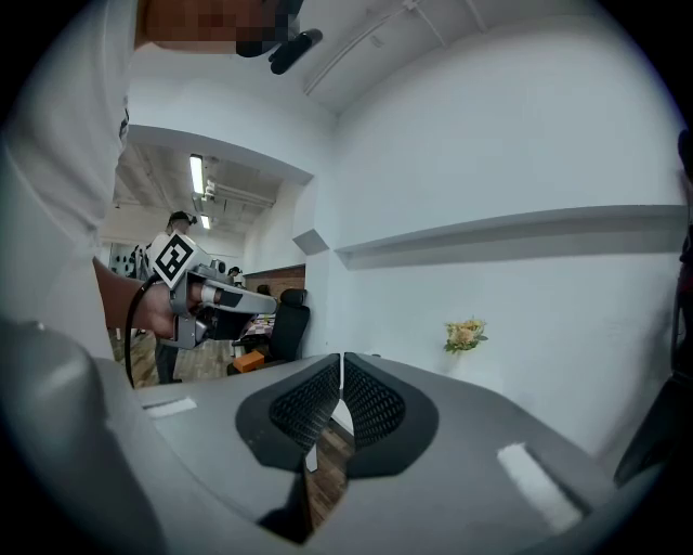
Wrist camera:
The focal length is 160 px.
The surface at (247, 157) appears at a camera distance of 40 in.
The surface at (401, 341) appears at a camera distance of 37 in.
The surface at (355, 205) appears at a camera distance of 44 in.
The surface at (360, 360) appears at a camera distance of 4 in.
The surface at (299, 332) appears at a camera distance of 51 in.
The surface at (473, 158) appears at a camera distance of 22 in.
